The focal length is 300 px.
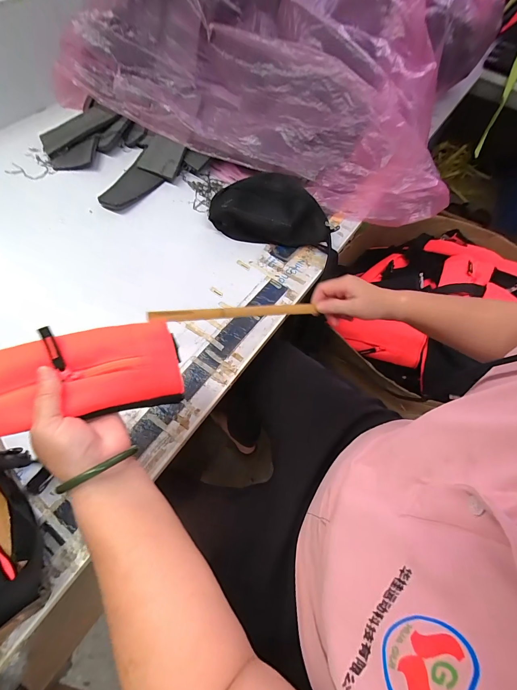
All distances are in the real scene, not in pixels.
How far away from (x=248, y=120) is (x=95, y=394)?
71.1 cm

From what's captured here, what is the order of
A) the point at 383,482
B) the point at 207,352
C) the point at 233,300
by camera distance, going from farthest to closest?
the point at 233,300, the point at 207,352, the point at 383,482

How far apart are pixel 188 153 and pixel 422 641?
2.760ft

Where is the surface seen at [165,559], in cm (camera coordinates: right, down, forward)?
(-7.4, 17.0, 23.8)

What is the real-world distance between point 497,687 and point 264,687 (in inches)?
6.01

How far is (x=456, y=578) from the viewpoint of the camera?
0.17 metres

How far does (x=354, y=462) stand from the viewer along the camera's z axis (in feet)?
1.13

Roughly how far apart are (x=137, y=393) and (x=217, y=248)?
39.5 centimetres

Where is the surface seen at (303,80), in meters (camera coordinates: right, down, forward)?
(0.102, -0.598, 0.680)

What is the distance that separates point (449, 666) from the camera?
138 mm

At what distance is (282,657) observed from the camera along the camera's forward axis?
0.31 metres

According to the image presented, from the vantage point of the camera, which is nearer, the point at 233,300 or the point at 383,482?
the point at 383,482

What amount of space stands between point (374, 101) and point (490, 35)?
2.359ft

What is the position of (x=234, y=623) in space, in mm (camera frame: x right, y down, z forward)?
(-21, 235, 254)

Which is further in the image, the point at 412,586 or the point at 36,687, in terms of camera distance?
the point at 36,687

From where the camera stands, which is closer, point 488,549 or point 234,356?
point 488,549

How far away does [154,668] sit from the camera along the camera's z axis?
202 mm

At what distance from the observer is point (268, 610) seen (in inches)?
13.74

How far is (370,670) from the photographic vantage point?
0.16m

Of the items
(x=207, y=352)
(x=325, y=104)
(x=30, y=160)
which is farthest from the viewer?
(x=30, y=160)

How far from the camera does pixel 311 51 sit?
0.69 m

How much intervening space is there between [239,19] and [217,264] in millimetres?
737

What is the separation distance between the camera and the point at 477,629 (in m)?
0.15
